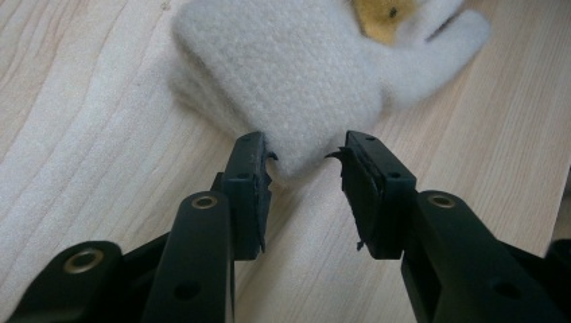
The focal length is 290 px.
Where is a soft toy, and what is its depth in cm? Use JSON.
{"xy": [284, 74], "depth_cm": 11.6}
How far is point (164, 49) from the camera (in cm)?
13.1
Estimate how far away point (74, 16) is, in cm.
12.5
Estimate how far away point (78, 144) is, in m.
0.115
